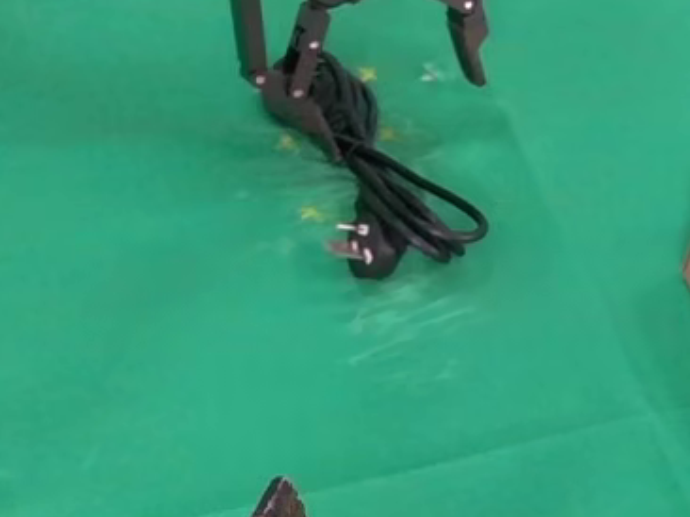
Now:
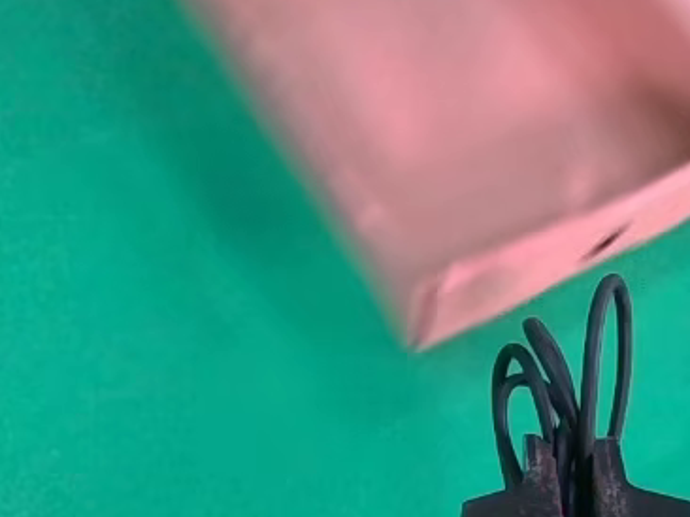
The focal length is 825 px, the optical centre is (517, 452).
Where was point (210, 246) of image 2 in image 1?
out of view
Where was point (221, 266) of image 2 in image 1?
out of view
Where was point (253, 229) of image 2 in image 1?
out of view
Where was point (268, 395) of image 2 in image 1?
out of view
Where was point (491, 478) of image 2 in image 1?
out of view
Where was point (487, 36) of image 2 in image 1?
out of view
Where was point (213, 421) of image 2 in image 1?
out of view
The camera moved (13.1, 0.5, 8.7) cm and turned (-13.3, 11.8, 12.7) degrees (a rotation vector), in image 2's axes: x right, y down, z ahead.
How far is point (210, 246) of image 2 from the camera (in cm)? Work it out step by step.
In image 1: out of view, so can't triangulate
Estimated depth: about 32.7 cm
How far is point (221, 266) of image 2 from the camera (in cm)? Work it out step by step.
In image 1: out of view, so can't triangulate
Estimated depth: about 32.5 cm
